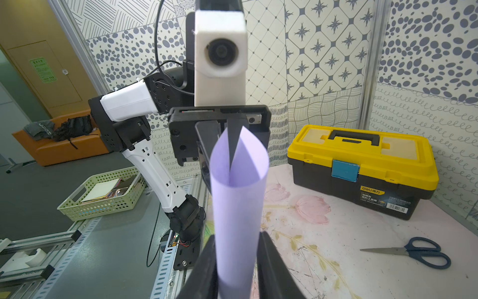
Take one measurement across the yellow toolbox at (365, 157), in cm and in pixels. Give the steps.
True size: about 22.0 cm
Opposite edges: (351, 201), (374, 131)
Size in the image = sqrt((374 - 351)^2 + (201 - 131)^2) = 74 px
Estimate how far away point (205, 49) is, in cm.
10.1
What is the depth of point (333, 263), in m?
0.421
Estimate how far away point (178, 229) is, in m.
0.501
